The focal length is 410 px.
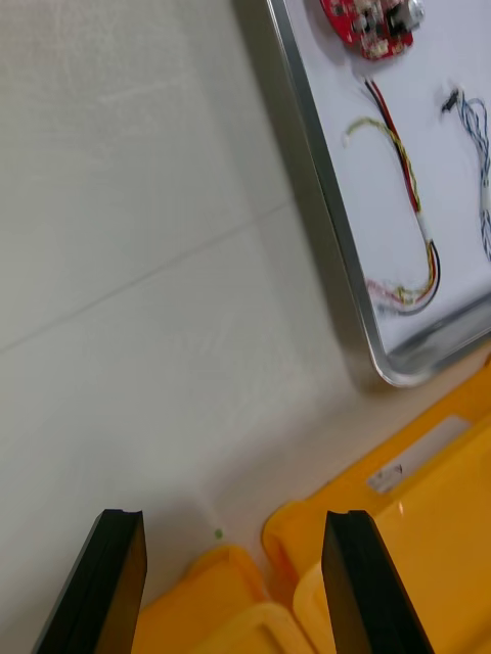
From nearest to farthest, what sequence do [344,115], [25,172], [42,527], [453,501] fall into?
1. [25,172]
2. [42,527]
3. [344,115]
4. [453,501]

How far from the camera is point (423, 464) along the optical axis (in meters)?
0.290

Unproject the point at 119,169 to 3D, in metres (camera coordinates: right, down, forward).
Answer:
(-0.067, -0.090, 0.230)

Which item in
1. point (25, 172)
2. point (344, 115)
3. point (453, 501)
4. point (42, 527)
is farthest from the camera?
point (453, 501)

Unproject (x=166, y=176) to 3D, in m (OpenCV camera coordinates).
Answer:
(-0.042, -0.090, 0.240)

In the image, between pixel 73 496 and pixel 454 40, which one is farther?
pixel 454 40

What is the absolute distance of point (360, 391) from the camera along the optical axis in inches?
12.57

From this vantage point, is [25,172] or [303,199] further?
[303,199]

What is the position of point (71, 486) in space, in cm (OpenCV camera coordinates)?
(-10.4, 10.0, 25.1)

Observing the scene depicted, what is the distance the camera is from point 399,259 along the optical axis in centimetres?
30.5

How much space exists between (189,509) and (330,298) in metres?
0.180

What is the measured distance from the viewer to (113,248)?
23.6 cm

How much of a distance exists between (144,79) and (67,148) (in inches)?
2.37

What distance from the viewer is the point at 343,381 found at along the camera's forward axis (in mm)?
311

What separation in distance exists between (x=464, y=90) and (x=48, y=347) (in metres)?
0.343

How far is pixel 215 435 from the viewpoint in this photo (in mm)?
278

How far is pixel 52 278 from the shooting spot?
0.228m

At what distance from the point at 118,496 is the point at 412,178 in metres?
0.304

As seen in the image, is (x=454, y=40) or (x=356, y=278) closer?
(x=356, y=278)

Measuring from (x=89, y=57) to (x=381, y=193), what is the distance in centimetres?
20.4

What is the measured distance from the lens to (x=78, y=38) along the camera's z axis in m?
0.212

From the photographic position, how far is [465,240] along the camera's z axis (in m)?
0.324

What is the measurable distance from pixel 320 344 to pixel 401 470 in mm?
112
